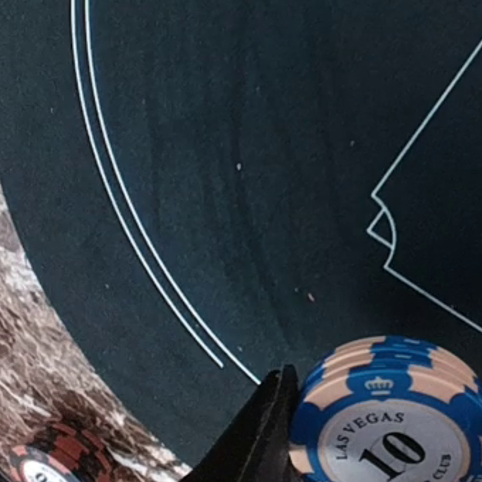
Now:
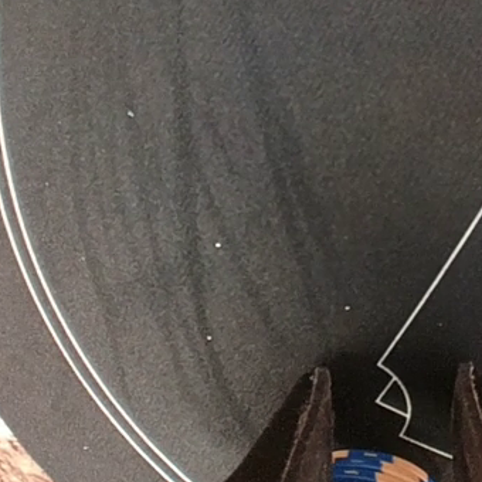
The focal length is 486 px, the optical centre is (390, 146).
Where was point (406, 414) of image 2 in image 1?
[391, 246]
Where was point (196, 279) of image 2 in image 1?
[236, 117]
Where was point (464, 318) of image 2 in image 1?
[442, 159]
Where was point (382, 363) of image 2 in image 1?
[375, 194]
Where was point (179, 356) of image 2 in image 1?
[210, 185]
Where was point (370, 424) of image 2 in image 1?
[362, 253]
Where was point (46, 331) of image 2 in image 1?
[94, 169]
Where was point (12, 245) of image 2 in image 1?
[79, 95]
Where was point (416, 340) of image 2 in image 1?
[403, 176]
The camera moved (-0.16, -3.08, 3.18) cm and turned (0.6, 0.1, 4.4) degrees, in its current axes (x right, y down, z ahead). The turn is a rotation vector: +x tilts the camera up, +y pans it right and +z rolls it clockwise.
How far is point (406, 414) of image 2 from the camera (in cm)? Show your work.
Match in image 1: (391, 246)
Lens distortion: too large to triangulate
Depth ≈ 9.5 cm
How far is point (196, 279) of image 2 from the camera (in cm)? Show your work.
Match in image 1: (236, 117)
Lens distortion: too large to triangulate
Depth ≈ 9.2 cm
